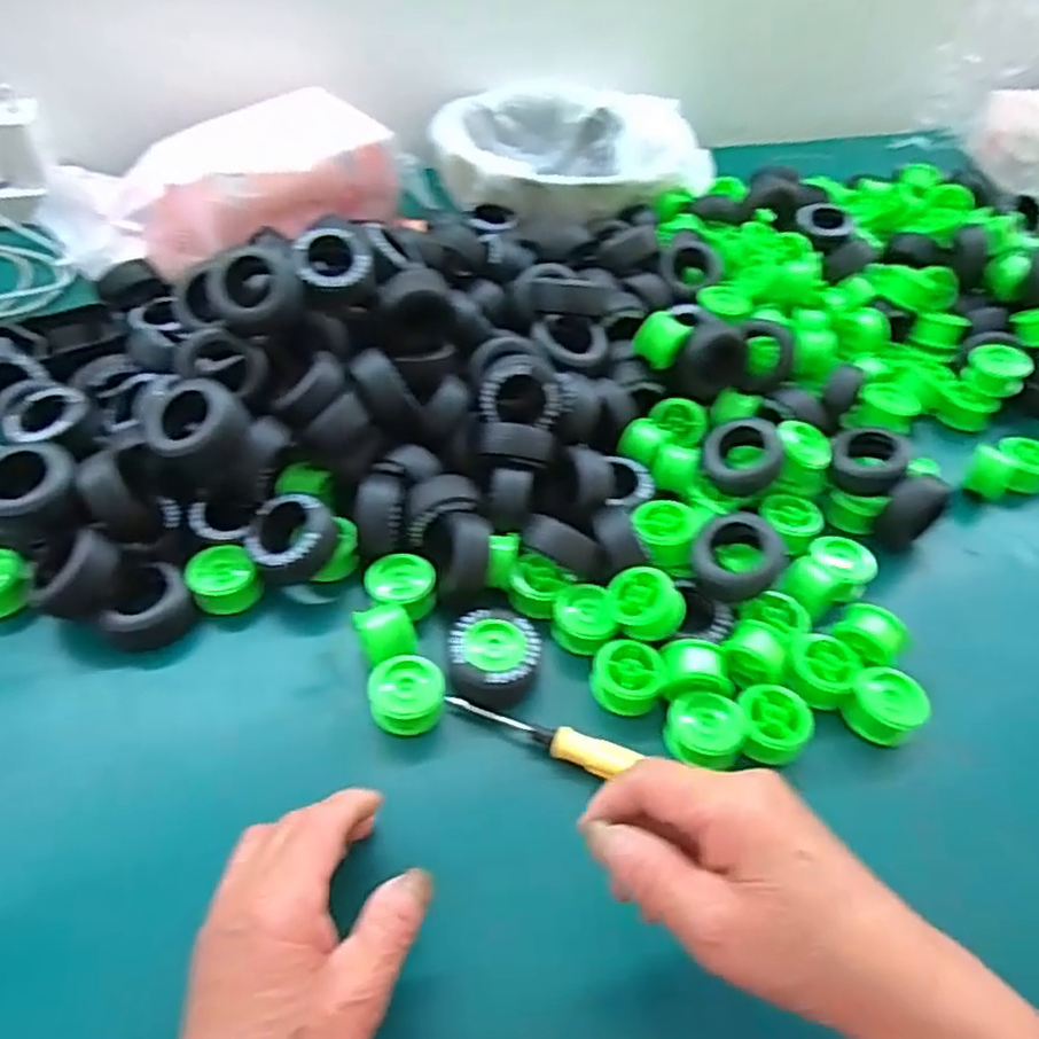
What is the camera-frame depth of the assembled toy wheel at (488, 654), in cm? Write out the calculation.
Edges: (496, 609), (496, 712)
Real span across the view ≈ 5.4 cm
Span in the image = 712 − 609 = 103 px
Focal length ≈ 760 px
Depth = focal length × real span ÷ span in the image = 760 × 5.4 ÷ 103 = 39.8 cm
